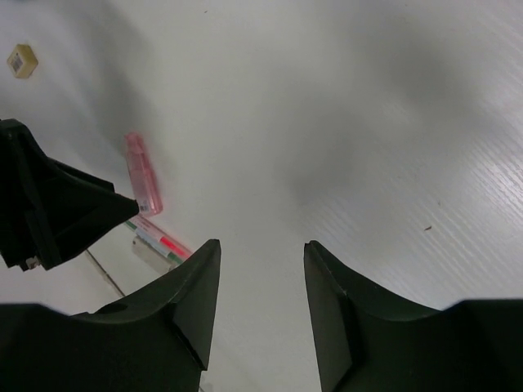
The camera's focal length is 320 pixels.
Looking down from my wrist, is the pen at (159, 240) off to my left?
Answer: Yes
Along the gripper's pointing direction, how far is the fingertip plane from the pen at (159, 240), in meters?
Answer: 0.108m
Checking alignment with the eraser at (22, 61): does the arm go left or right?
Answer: Left
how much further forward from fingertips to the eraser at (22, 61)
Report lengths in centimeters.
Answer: 26.3cm
